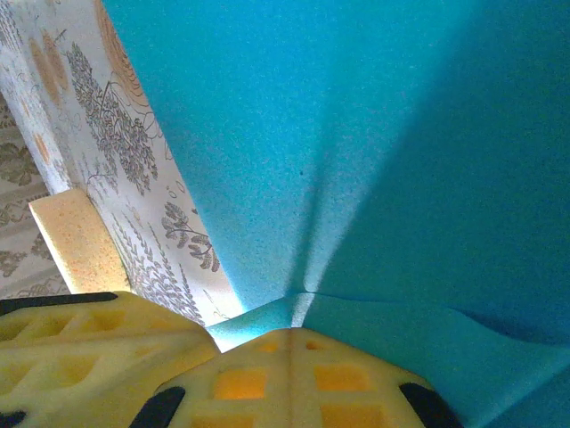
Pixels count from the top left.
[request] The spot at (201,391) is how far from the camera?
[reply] roughly 62 mm
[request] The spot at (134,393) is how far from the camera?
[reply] roughly 68 mm
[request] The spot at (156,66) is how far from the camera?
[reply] roughly 94 mm
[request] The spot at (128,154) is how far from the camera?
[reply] roughly 145 mm
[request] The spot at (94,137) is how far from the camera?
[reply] roughly 179 mm
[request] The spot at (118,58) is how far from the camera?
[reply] roughly 114 mm
